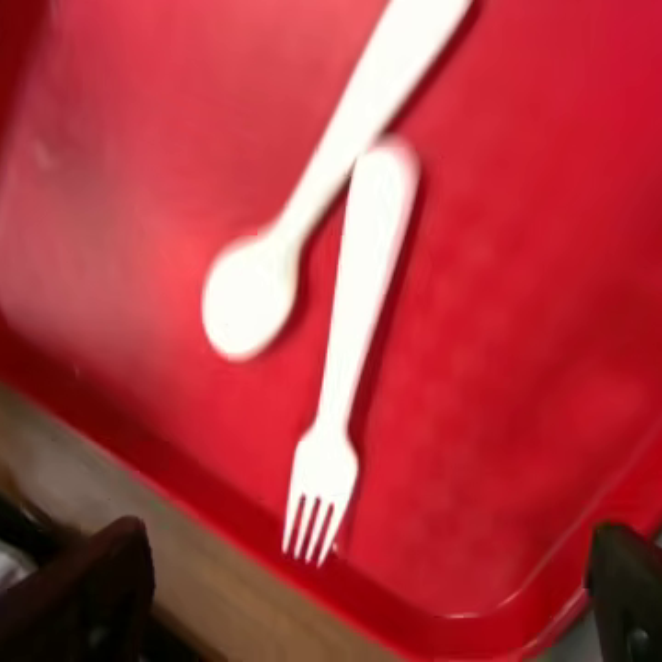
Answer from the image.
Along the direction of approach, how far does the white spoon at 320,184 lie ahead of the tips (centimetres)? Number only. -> 14.2
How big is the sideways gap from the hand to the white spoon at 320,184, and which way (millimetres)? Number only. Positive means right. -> -18
